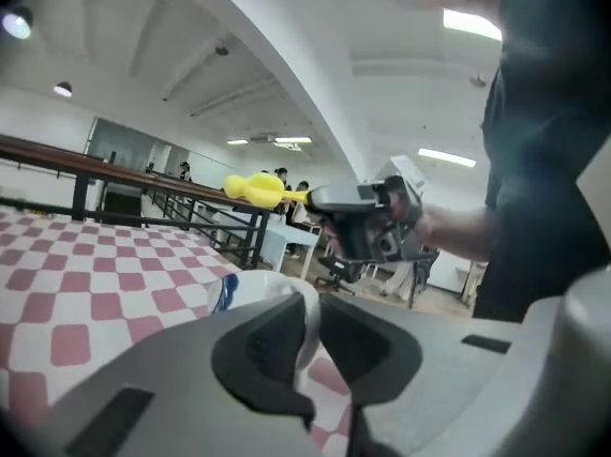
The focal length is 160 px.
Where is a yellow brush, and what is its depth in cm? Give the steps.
Pixel: (264, 189)
Edge pixels: (260, 207), (271, 175)
Size in the image = sqrt((271 - 260)**2 + (207 - 175)**2) = 34 px
True size ~ 3.3 cm
Distance = focal length * true size / size in the image = 160 * 3.3 / 34 = 15.5 cm
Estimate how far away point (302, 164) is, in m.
5.508
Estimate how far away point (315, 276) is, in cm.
272.0
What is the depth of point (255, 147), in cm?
611.9
